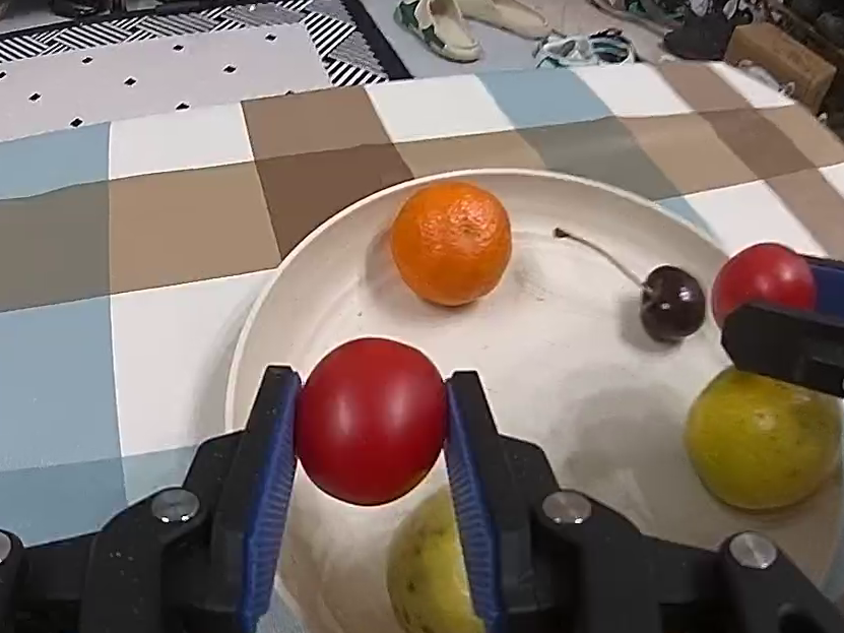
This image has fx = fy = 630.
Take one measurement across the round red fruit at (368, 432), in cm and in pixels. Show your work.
Actual size ≈ 3.2 cm
Endpoints: (360, 504), (381, 338)
Size in pixels = √((381 - 360)² + (504 - 338)²) = 167 px
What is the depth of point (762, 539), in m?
0.07
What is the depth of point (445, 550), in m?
0.12
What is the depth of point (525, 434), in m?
0.18
